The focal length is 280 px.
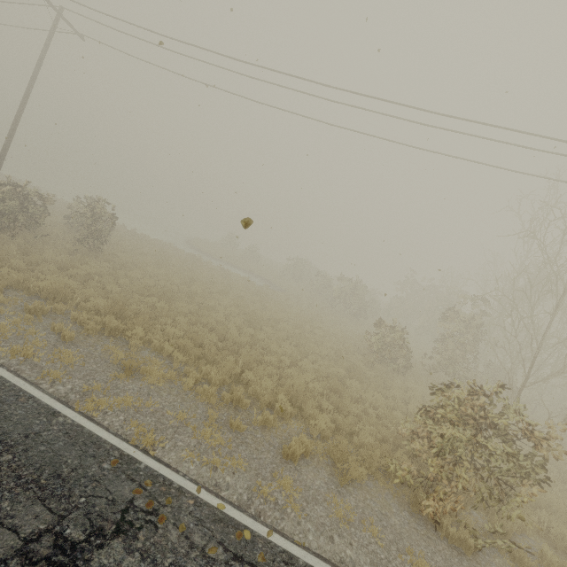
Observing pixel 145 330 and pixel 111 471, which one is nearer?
pixel 111 471

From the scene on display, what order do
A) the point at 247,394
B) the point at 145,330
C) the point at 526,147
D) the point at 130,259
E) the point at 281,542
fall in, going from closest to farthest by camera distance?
the point at 281,542 → the point at 247,394 → the point at 145,330 → the point at 526,147 → the point at 130,259

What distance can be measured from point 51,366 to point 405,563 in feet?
28.1

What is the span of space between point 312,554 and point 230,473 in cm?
197

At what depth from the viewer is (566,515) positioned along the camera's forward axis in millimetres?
8258

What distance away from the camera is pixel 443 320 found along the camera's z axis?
15469mm

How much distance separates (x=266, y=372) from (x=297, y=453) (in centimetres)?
350

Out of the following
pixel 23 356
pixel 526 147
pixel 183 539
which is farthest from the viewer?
pixel 526 147

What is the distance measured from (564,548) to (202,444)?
9.52 meters

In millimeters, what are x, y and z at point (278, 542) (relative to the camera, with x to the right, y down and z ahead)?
(-79, 4220, 4617)

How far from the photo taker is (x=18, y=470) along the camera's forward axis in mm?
4211

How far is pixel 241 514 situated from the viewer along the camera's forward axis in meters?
4.86

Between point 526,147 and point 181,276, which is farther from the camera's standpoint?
point 181,276

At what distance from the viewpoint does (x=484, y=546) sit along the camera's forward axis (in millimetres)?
5680

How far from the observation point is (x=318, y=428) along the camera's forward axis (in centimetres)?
765

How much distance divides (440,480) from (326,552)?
12.2 ft

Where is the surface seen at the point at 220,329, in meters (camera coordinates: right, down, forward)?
(-2.59, 1.87, 11.59)

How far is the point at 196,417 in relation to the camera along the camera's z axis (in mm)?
6879

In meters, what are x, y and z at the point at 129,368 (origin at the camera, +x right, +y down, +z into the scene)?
(-4.20, 2.34, 7.75)

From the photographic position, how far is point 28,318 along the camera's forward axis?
820cm

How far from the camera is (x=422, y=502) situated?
6137 mm

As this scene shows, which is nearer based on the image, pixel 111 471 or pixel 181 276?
pixel 111 471
